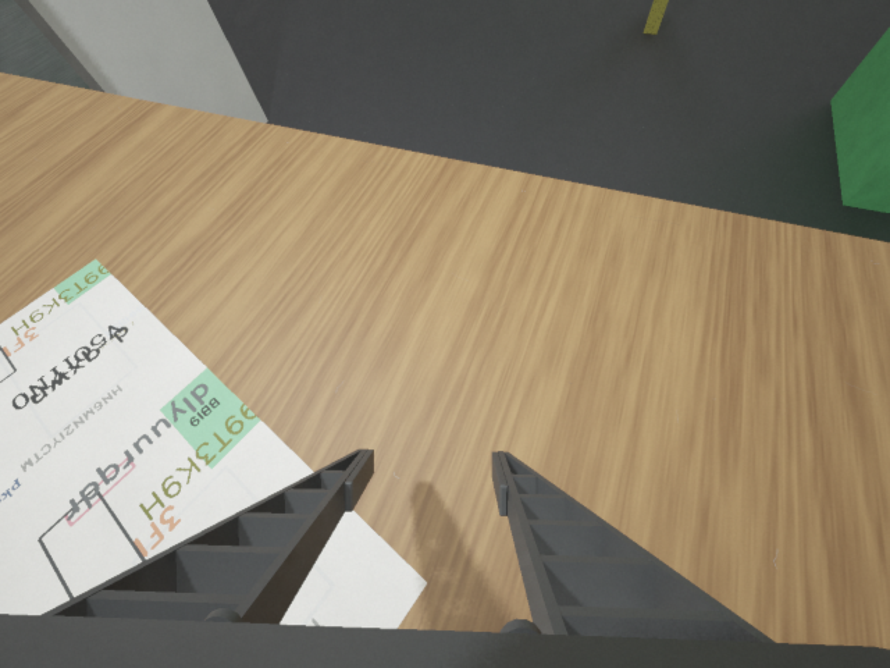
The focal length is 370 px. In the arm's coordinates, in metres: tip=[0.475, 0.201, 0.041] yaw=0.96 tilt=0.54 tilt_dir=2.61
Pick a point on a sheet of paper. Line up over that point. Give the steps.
Sheet of paper: at (145, 461)
Where the gripper would land: (440, 474)
Error right in the picture ≈ -0.145 m
Error up in the picture ≈ 0.005 m
Picture right, in the arm's axes = (cos(yaw), sin(yaw)) = (cos(0.96), sin(0.96)) = (0.574, 0.819)
Picture up, in the arm's axes = (-sin(yaw), cos(yaw)) = (-0.819, 0.574)
Move = error right · picture right + error up · picture up = -0.145 · (0.574, 0.819) + 0.005 · (-0.819, 0.574) = (-0.087, -0.116) m
New position = tip + move = (0.475, 0.201) + (-0.087, -0.116) = (0.388, 0.085) m
Distance to move = √((-0.087)² + (-0.116)²) = 0.145 m
Lined up already (within 0.02 m)? 0.145 ≥ 0.02, so no
